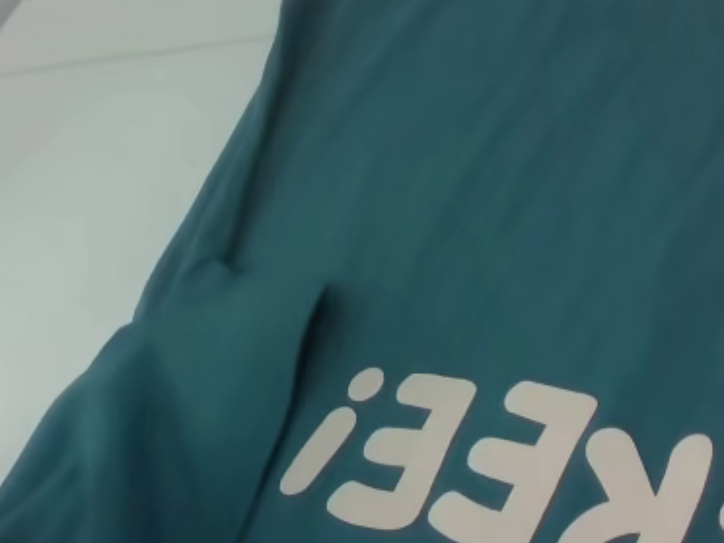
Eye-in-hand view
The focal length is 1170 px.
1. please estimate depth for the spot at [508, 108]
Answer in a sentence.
In camera coordinates, the spot at [508, 108] has a depth of 0.441 m.
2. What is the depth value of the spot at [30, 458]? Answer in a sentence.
The estimated depth of the spot at [30, 458] from the camera is 0.446 m.
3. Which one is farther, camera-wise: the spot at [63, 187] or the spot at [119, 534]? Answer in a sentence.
Checking the spot at [63, 187] against the spot at [119, 534], the farther from the camera turns out to be the spot at [63, 187].
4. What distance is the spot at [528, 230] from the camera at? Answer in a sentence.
The z-distance from the camera to the spot at [528, 230] is 0.392 m.
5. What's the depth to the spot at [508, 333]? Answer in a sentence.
Along the camera's viewing axis, the spot at [508, 333] is 0.367 m out.
